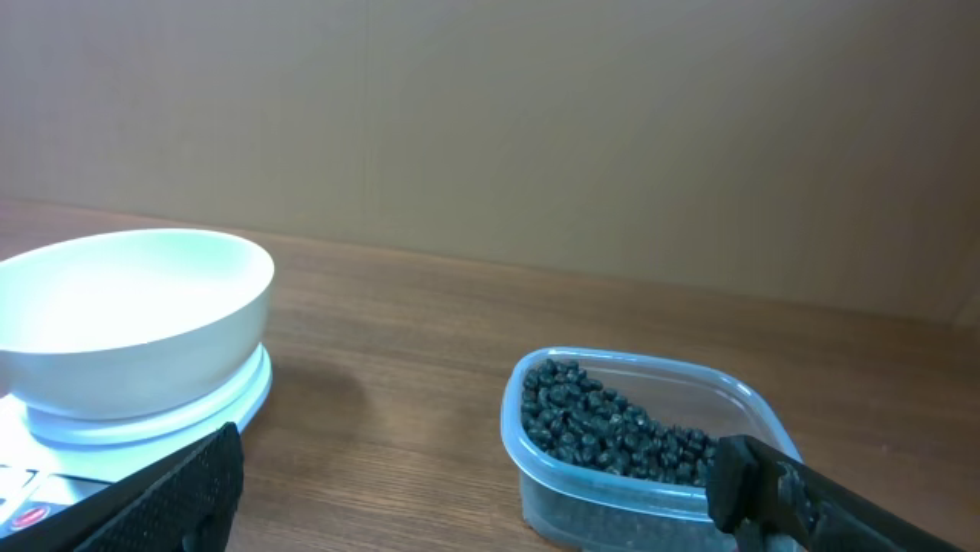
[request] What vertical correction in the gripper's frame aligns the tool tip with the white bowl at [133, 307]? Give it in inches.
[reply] down by 4.1 in
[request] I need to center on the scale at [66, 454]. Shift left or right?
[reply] left
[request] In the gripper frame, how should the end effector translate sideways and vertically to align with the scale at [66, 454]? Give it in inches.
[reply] left by 9.4 in, then down by 5.4 in
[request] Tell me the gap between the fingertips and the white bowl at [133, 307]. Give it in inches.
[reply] 14.9 in
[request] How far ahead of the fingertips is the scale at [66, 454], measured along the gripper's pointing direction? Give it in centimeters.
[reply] 13.8 cm
